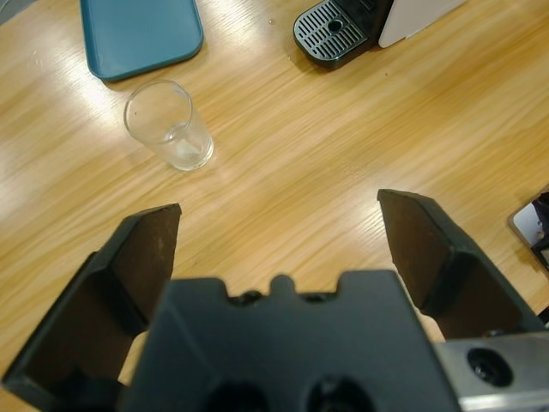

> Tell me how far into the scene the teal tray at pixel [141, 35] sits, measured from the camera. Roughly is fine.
0.37 metres
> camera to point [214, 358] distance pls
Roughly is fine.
0.04 metres
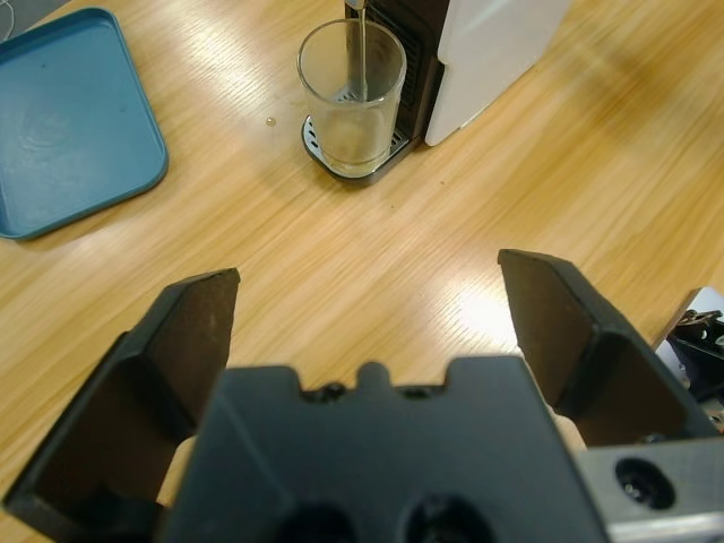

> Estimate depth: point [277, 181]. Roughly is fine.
0.32 metres
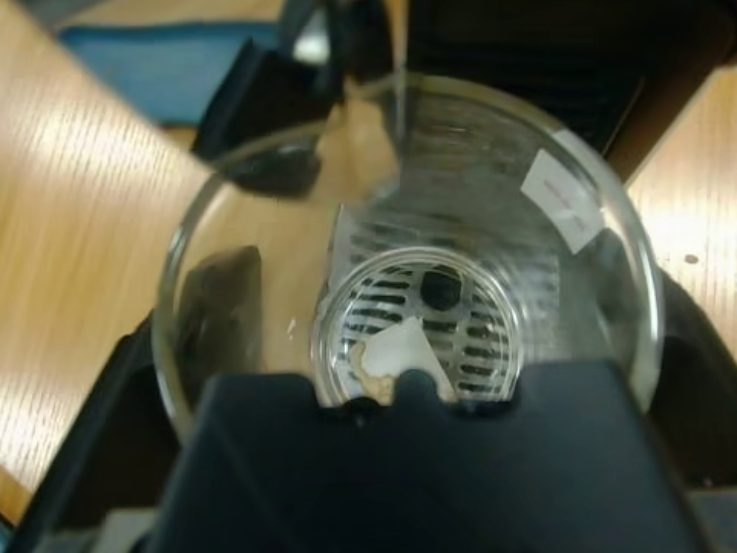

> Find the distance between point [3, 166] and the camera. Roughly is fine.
0.24 metres
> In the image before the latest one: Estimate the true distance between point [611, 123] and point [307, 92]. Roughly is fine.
0.32 metres
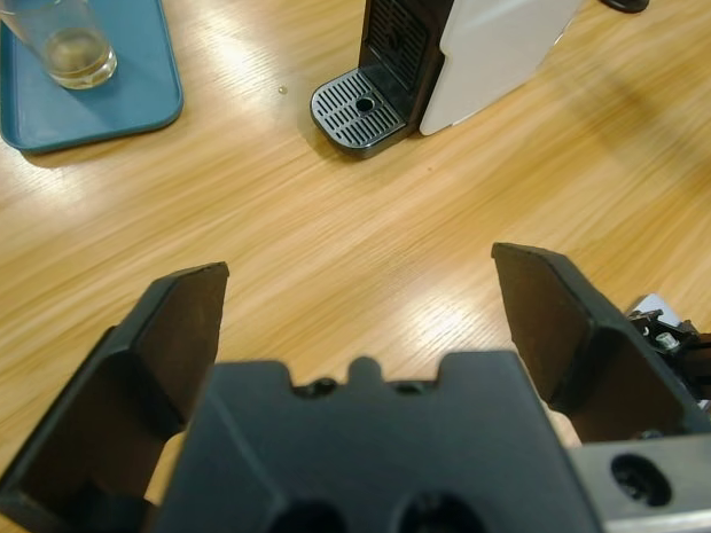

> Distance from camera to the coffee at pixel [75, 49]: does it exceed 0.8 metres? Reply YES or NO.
NO
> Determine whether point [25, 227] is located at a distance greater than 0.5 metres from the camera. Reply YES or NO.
NO
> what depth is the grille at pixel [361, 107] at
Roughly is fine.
0.36 metres
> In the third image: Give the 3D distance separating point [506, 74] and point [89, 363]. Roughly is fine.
0.21 metres
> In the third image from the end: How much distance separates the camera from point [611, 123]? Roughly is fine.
0.35 metres
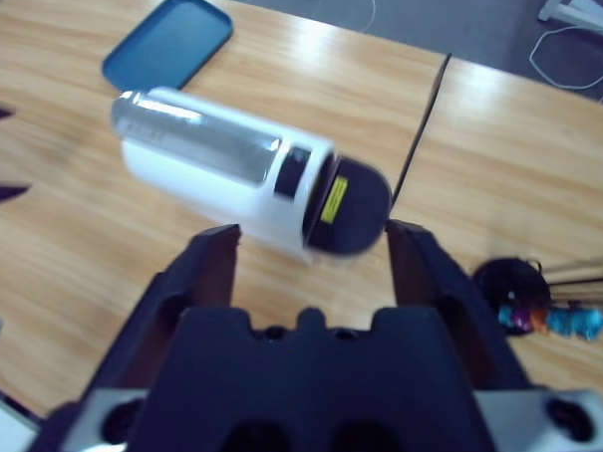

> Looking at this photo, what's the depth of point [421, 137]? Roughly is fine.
0.49 metres
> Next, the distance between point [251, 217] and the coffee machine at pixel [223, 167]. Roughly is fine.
0.05 metres
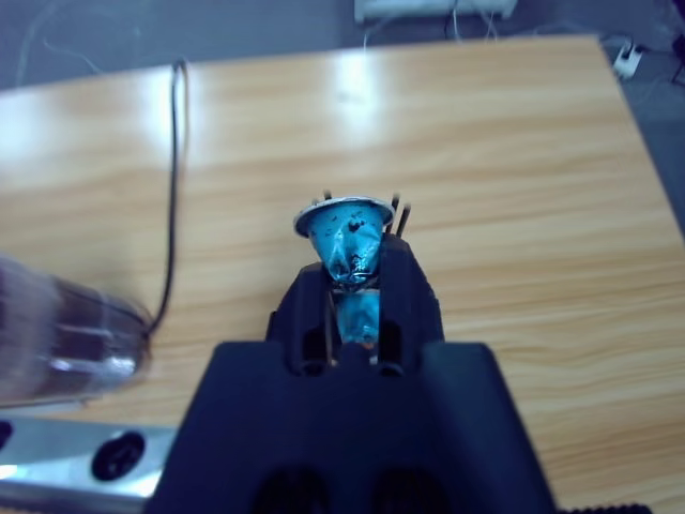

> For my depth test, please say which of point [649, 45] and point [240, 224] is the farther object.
point [649, 45]
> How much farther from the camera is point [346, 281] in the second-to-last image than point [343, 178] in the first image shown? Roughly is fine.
0.12 metres
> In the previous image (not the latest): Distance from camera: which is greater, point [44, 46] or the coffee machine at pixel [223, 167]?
point [44, 46]
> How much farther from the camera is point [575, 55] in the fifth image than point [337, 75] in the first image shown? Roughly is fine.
0.94 metres
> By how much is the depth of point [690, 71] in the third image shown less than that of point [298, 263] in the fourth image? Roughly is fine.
0.26 metres
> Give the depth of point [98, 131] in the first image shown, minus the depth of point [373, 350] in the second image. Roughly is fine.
0.06 metres
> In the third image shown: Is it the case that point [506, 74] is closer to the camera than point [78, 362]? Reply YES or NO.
YES
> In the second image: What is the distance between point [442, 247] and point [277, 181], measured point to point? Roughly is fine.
0.17 metres
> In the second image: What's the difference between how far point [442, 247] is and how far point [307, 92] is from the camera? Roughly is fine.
0.08 metres
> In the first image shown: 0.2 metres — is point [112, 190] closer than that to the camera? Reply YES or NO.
NO
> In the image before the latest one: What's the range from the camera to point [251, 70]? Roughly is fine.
0.56 metres
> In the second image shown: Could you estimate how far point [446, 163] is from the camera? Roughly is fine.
0.33 metres
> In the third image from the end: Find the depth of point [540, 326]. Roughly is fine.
0.09 metres
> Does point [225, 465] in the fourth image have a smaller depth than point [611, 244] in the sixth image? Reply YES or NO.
YES
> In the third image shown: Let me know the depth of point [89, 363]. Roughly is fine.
0.21 metres
